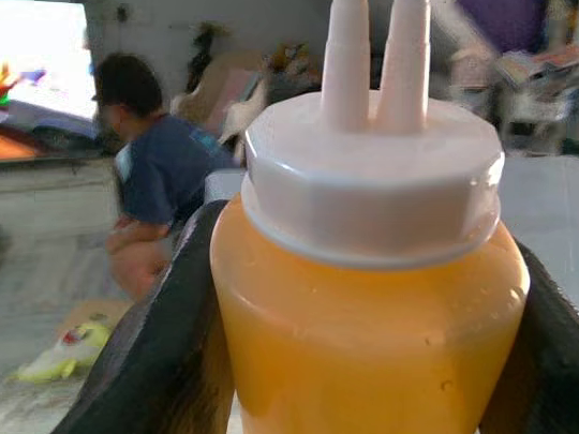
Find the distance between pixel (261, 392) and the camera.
about 2.5 inches
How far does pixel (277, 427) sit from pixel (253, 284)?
about 1.0 inches
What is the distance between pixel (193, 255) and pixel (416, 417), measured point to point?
about 1.6 inches
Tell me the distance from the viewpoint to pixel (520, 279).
about 2.4 inches
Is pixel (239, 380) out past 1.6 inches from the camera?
yes
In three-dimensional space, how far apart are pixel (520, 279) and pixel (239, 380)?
about 1.7 inches
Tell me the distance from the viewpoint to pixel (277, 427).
about 2.7 inches
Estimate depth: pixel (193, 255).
about 2.6 inches
